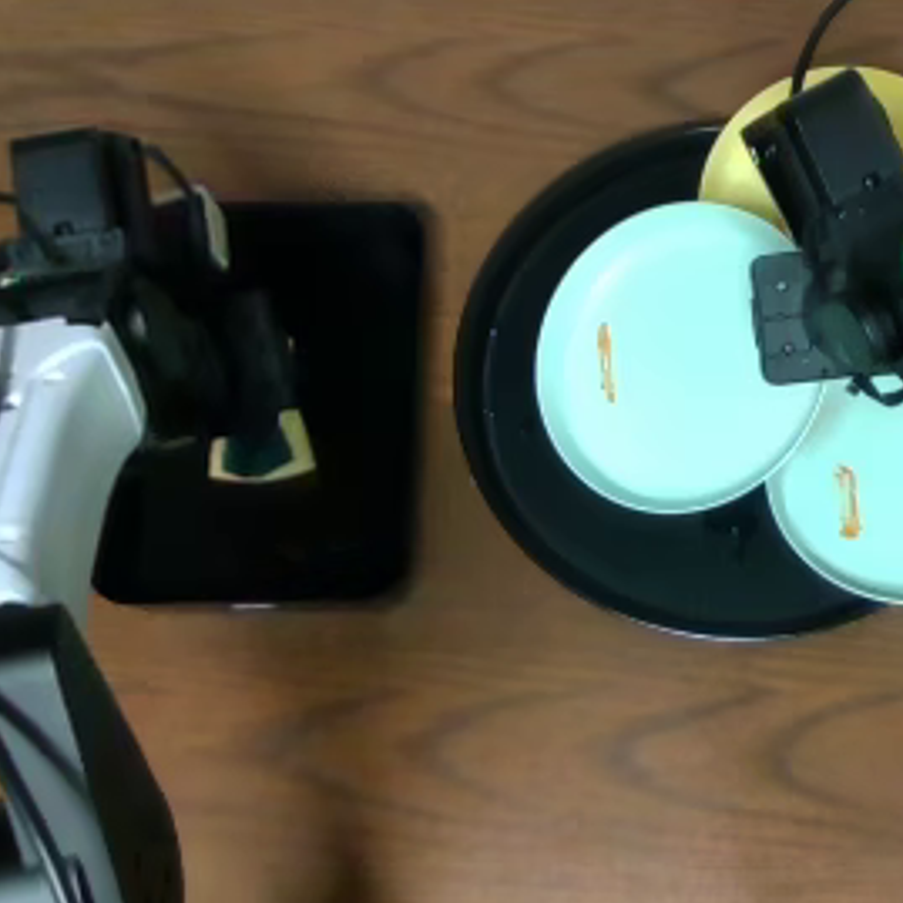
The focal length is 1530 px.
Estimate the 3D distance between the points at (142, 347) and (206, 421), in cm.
16.6
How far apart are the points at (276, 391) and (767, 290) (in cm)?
25.8
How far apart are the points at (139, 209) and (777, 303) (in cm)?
30.8
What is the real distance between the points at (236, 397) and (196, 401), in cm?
3.9
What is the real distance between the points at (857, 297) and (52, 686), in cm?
33.0
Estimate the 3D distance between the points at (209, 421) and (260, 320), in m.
0.059
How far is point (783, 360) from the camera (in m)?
0.777
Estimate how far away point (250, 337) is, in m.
0.794
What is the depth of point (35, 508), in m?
0.511
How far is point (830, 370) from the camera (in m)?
0.780
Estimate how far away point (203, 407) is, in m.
0.771
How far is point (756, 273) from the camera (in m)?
0.772
